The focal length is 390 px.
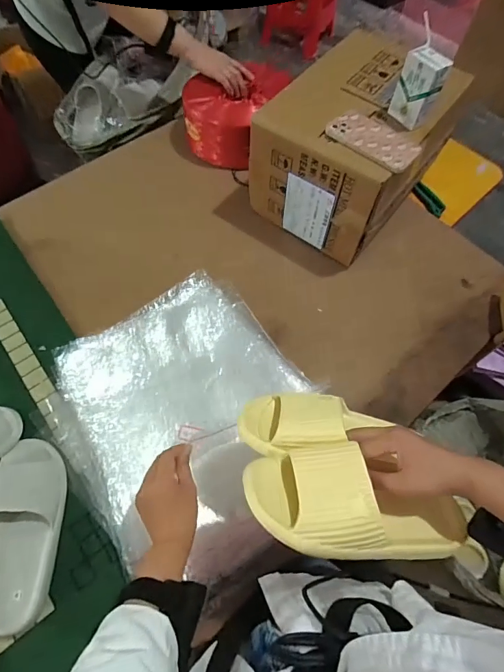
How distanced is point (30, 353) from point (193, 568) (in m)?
0.477

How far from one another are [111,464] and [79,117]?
0.908 meters

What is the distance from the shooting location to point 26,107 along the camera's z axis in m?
1.608

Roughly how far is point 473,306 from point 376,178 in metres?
0.357

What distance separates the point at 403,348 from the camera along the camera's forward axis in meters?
0.718

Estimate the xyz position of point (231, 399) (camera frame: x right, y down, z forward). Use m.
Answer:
(-0.036, 0.110, 0.677)

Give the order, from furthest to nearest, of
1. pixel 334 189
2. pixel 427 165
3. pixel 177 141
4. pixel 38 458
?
pixel 177 141 → pixel 427 165 → pixel 334 189 → pixel 38 458

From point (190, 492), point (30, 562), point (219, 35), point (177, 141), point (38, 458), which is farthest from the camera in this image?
point (219, 35)

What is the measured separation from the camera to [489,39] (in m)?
1.660

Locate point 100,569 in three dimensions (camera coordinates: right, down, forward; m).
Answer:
(-0.231, 0.355, 0.595)

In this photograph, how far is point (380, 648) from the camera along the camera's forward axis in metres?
0.264

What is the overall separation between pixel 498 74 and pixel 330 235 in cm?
158.4

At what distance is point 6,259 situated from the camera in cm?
80.3

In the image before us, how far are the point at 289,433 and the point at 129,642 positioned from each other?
9.62 inches

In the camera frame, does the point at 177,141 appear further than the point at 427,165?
Yes

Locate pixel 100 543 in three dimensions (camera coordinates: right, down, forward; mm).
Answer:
(-236, 322, 607)

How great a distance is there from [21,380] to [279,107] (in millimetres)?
679

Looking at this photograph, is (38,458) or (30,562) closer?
(30,562)

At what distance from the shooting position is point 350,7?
2055 millimetres

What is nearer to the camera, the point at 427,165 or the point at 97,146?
the point at 427,165

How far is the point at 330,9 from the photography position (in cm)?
205.3

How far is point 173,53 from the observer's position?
0.876 m

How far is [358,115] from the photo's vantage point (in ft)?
2.260
